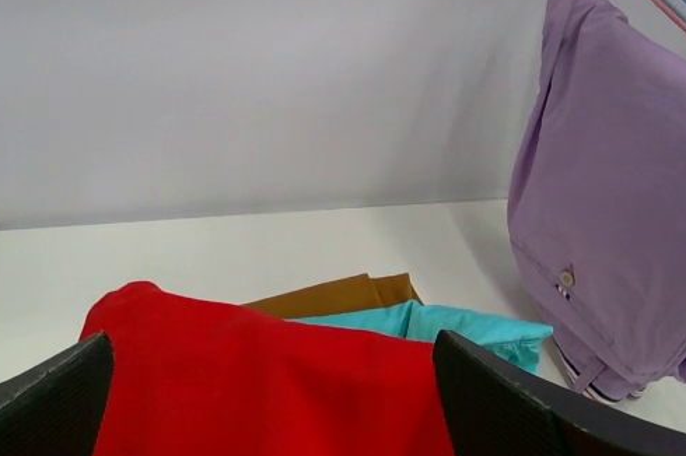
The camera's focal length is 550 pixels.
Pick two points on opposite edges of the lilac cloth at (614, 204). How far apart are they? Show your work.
Actual span ~ 33.7 cm
Endpoints: (614, 7), (614, 399)
Apparent span = 399 - 7 = 392 px
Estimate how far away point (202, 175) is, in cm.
71.0
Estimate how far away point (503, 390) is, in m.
0.10
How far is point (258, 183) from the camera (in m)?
0.73
